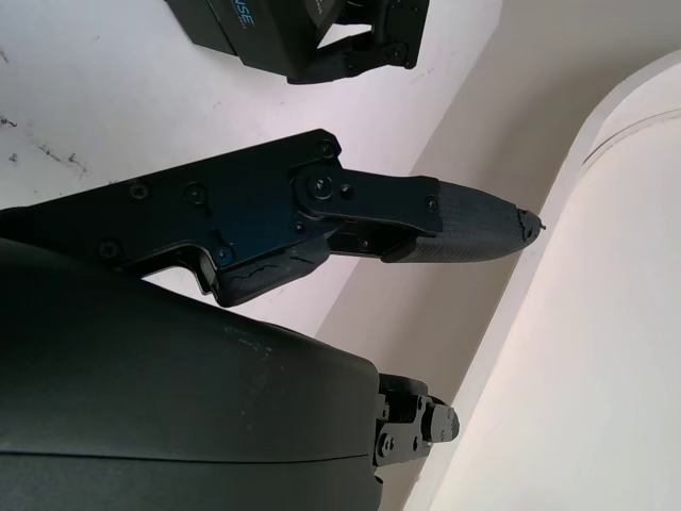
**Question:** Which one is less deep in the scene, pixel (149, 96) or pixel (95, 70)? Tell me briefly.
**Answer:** Looking at pixel (149, 96) and pixel (95, 70), what sits nearer the lens is pixel (95, 70).

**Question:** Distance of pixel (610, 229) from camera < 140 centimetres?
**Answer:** Yes.

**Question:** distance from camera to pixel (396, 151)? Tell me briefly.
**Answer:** The distance from the camera to pixel (396, 151) is 74.9 centimetres.

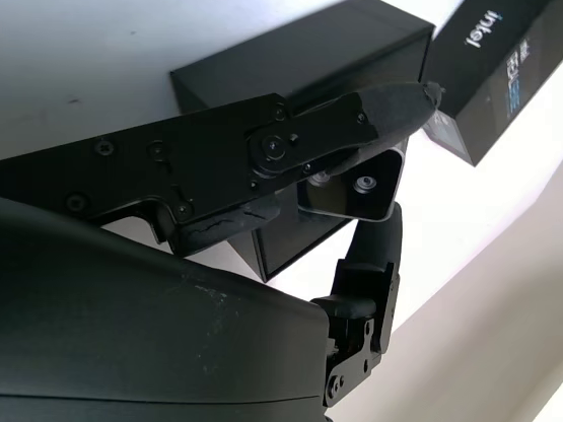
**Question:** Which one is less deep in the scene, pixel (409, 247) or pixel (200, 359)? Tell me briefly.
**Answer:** Looking at pixel (409, 247) and pixel (200, 359), what sits nearer the lens is pixel (200, 359).

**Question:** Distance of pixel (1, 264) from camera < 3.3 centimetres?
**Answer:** No.

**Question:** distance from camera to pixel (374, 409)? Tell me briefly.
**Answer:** The distance from the camera to pixel (374, 409) is 91.7 centimetres.

